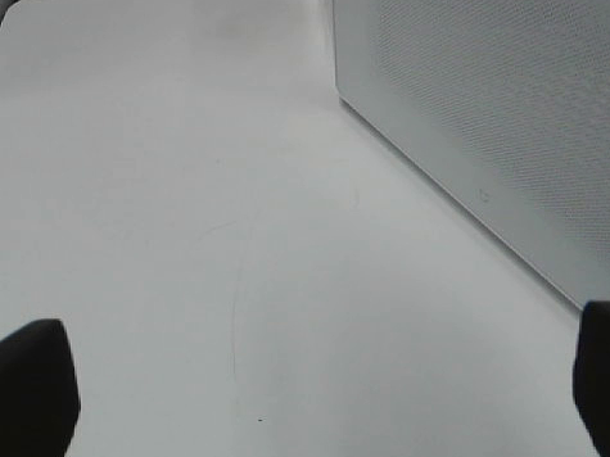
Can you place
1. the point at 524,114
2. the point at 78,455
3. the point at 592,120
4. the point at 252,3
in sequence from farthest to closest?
the point at 252,3
the point at 78,455
the point at 524,114
the point at 592,120

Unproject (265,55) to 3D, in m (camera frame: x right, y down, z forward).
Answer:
(-0.038, -0.166, 0.606)

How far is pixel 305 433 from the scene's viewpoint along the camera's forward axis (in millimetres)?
377

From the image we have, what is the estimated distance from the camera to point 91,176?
525 mm

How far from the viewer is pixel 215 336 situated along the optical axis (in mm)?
422

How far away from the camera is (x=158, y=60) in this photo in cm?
61.5

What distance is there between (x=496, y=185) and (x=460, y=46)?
0.094m

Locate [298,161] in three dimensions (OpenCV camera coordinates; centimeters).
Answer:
(-0.5, -5.5, 51.5)

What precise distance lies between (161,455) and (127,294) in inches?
4.67

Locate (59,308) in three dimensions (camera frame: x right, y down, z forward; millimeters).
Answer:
(-169, 55, 448)

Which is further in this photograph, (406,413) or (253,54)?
(253,54)

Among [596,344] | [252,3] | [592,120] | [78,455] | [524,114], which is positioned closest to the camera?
[596,344]

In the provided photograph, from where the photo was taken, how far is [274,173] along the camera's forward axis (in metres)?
0.509

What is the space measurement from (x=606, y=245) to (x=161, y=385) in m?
0.277

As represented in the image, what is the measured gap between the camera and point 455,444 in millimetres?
365

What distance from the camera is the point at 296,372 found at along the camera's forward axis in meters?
0.401

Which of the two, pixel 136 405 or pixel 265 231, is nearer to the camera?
pixel 136 405

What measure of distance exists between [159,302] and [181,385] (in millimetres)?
66

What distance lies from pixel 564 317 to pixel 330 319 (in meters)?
0.151

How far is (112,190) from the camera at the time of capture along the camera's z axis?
20.19 inches

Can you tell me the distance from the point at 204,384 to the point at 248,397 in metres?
0.030

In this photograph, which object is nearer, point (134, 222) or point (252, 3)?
point (134, 222)

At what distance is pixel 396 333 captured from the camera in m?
0.411
